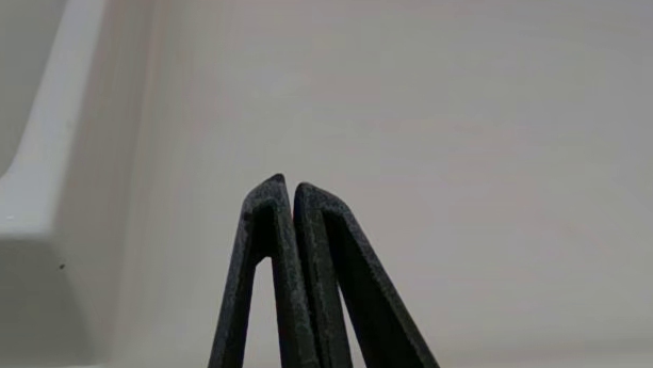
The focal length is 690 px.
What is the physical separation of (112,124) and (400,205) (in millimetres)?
109

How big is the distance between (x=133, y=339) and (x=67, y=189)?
5.3 cm

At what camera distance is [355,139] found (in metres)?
0.28

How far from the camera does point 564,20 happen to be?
0.35 m

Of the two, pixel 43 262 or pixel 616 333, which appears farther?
pixel 616 333

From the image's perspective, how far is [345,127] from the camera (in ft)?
0.95

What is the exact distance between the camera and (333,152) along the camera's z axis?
277mm

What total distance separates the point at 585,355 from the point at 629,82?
0.15 metres

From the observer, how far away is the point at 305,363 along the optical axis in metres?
0.09

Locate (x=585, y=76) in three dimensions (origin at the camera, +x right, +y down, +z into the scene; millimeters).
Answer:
(111, -46, 319)

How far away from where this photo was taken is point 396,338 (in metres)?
0.09

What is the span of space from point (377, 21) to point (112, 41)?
0.14m

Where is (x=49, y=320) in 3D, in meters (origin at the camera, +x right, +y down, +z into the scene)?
(-0.077, 0.038, 0.179)

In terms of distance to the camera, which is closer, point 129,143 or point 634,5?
point 129,143

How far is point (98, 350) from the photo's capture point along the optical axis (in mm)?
189

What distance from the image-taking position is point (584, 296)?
9.06 inches

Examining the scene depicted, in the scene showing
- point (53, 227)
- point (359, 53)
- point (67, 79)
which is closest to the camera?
point (53, 227)

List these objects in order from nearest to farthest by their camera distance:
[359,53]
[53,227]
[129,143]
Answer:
[53,227], [129,143], [359,53]

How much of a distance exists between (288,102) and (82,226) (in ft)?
0.42

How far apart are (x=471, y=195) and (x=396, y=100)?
0.200ft

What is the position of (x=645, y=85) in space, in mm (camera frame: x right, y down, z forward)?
(135, -41, 314)

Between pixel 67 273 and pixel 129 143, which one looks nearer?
pixel 67 273

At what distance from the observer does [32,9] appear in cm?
39.6
